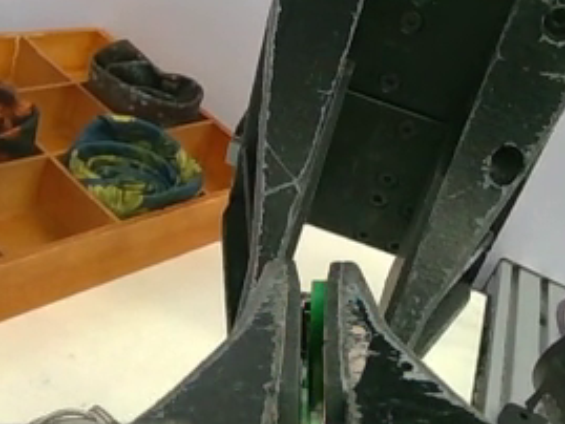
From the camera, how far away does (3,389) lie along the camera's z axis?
18.65 inches

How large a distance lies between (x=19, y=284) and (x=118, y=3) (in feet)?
1.172

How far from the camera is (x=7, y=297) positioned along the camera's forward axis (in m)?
0.503

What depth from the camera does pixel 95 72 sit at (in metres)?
0.669

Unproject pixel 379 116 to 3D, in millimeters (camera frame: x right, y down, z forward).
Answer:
(25, -24, 206)

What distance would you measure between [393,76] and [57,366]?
365 millimetres

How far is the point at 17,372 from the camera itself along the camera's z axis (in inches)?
19.19

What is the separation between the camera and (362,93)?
203 millimetres

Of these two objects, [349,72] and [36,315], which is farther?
[36,315]

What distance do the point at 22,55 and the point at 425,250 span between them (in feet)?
2.016

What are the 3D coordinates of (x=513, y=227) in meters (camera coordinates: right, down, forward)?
(0.218, 0.015, 0.765)

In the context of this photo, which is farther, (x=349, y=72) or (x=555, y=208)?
(x=555, y=208)

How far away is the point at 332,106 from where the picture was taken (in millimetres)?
184

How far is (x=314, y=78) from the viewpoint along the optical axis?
0.601 ft

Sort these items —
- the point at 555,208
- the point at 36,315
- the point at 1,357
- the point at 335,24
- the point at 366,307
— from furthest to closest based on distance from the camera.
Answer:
the point at 555,208
the point at 36,315
the point at 1,357
the point at 335,24
the point at 366,307

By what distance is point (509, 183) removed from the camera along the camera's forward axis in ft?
0.597

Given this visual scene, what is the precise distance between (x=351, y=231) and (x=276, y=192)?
0.054 m

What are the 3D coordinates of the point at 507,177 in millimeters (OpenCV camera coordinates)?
(51, -8, 183)

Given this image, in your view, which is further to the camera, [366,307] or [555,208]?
[555,208]

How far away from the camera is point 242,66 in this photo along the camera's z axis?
2.499 ft

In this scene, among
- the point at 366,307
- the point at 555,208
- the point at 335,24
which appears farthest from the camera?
the point at 555,208

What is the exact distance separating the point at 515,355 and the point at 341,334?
0.590 meters

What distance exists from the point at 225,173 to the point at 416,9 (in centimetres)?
52.3
